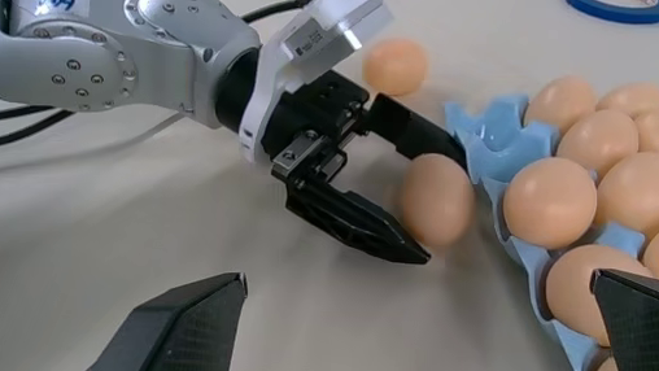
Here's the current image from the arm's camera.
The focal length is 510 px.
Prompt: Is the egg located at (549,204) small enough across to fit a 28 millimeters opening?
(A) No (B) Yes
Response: A

